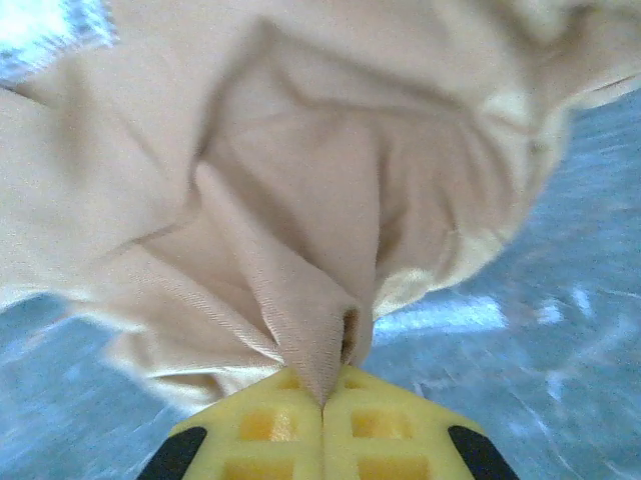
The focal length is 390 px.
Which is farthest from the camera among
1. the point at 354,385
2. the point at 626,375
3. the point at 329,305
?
the point at 626,375

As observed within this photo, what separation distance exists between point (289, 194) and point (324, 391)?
75 mm

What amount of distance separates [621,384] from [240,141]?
0.156 meters

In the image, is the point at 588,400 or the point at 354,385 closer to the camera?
the point at 354,385

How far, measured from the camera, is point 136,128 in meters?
0.146

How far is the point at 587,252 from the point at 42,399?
0.261 meters

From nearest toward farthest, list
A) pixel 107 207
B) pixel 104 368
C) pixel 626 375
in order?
pixel 626 375 → pixel 107 207 → pixel 104 368

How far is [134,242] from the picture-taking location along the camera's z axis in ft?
0.520

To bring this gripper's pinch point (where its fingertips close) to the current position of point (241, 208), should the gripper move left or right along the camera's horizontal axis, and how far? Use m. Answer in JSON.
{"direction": "left", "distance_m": 0.029}

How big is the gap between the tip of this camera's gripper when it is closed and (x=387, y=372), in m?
0.066

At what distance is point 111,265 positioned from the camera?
0.533ft

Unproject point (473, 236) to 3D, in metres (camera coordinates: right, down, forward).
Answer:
(0.048, 0.000, 0.127)

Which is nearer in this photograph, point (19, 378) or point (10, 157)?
point (10, 157)

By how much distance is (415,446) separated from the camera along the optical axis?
5.8 centimetres

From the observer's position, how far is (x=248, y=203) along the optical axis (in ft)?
0.449

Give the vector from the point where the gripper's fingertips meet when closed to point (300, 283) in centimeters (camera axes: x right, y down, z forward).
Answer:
(-0.7, -2.2, 2.1)

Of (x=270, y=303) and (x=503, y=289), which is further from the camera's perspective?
(x=503, y=289)

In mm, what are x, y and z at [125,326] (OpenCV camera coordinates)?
(-86, 39, 169)

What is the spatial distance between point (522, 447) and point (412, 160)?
117mm

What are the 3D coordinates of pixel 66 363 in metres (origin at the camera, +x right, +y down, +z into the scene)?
(-0.130, 0.064, 0.195)

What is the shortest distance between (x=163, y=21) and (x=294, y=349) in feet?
0.387

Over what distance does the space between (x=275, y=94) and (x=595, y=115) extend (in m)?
0.098

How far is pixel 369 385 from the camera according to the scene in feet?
0.257

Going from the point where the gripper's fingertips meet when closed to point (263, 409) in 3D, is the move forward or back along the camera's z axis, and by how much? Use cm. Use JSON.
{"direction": "back", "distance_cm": 2.3}

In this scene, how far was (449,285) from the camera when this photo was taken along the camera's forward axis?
0.136 metres

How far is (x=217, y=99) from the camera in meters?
0.135

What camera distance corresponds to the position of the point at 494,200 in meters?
0.122
